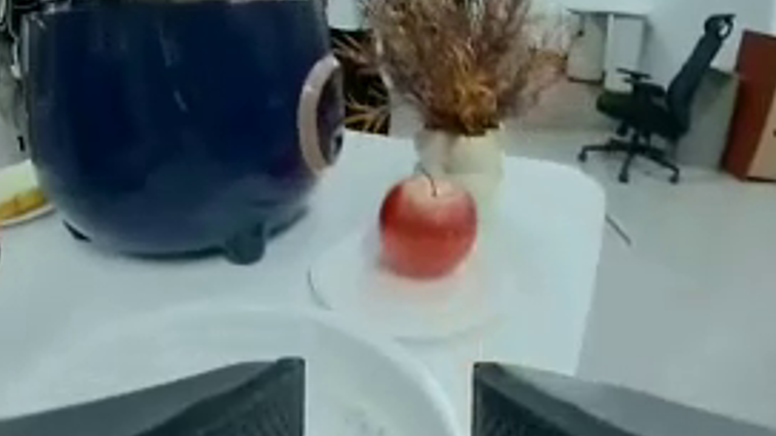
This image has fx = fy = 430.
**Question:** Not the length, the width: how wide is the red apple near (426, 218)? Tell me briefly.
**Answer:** I'd estimate 70 mm.

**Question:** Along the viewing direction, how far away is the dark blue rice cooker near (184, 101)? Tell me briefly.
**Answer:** 272 mm, roughly.

